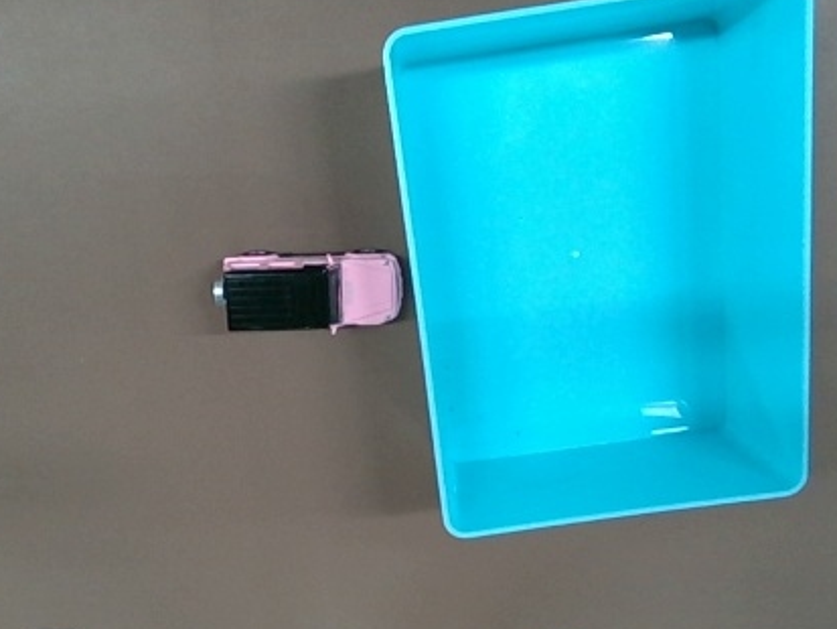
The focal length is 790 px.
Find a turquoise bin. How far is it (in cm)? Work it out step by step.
Pixel: (606, 151)
Edges: (414, 281), (810, 229)
Size in pixels = sqrt((810 - 414)**2 + (281 - 229)**2) = 399 px
Real size ~ 25.5 cm
Depth = focal length * real size / size in pixels = 790 * 25.5 / 399 = 50.5 cm
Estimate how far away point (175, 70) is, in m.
0.53
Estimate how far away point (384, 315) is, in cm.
55.0
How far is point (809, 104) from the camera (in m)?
0.42
